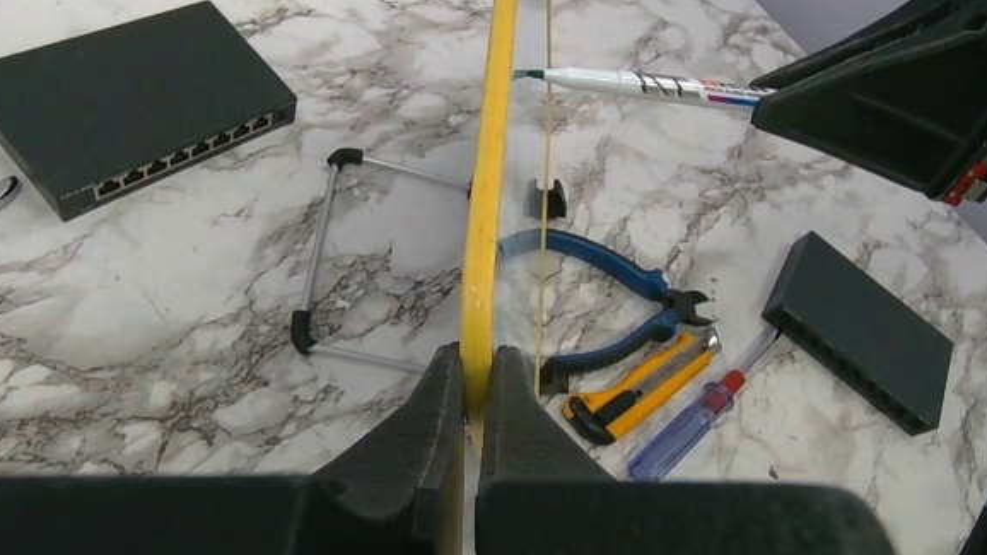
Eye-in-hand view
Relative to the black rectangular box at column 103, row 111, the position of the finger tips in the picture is lower.
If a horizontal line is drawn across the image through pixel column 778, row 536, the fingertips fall above it.
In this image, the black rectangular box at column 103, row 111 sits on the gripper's left.
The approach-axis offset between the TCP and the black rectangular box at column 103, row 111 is 25 centimeters.
